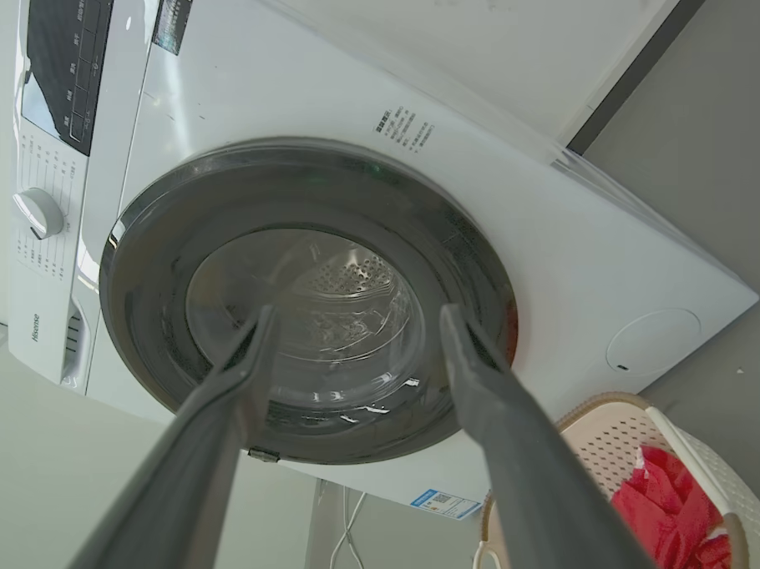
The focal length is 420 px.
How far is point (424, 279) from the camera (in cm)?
44.3
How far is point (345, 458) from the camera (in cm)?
63.6
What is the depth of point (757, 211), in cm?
53.9
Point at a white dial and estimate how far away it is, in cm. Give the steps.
Location: (36, 203)
Edges: (27, 189), (54, 234)
Apparent size = sqrt((54 - 27)**2 + (234 - 189)**2) = 52 px
Actual size ~ 5.4 cm
Depth = focal length * actual size / apparent size = 420 * 5.4 / 52 = 43.6 cm
